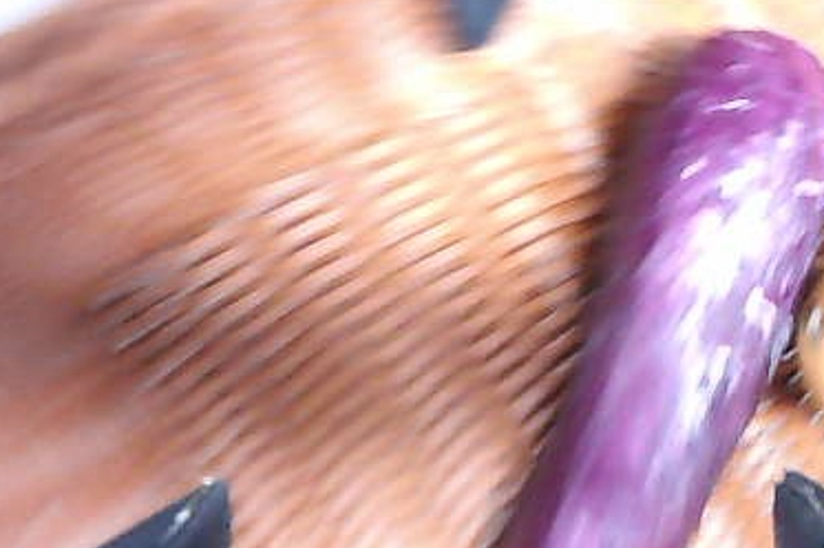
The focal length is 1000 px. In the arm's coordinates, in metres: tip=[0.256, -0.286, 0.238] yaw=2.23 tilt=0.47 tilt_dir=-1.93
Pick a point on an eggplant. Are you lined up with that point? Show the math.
Eggplant: at (677, 370)
Spot straight below the gripper: (576, 463)
Gap right in the image: about 0.019 m
Gap up in the image: about 0.017 m
Image right, in the arm's axes = (cos(yaw), sin(yaw)) = (cos(2.23), sin(2.23)) = (-0.612, 0.790)
Image up, in the arm's axes = (-sin(yaw), cos(yaw)) = (-0.790, -0.612)
Move = gap right * image right + gap up * image up = 0.019 * (-0.612, 0.790) + 0.017 * (-0.790, -0.612) = (-0.025, 0.005) m
Goal = tip + move = (0.256, -0.286) + (-0.025, 0.005) = (0.231, -0.281) m
Length of the move = sqrt((-0.025)^2 + 0.005^2) = 0.025 m
Lined up (within 0.02 m)? 0.025 >= 0.02, so no
